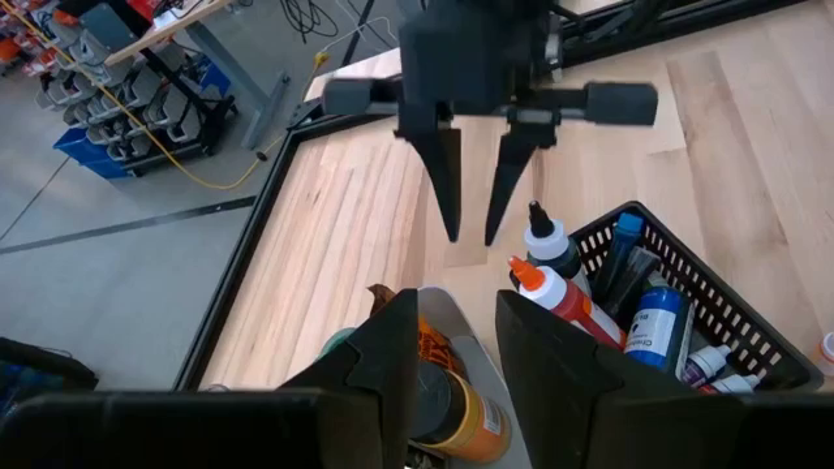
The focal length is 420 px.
> how far to strafe and how far to raise or lower to aim at the black basket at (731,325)
[centimeters]
Right: 18.8 cm, then down: 8.8 cm
> What's the along-axis gap between the gripper tips and the black basket in centimeters?
~13.6 cm
> lateral delta fingertips to the black-tipped bottle
[centimeters]
Right: 7.3 cm
> After a 10 cm push forward along its pointing axis, is the end effector still shy of the black-tipped bottle?
Yep
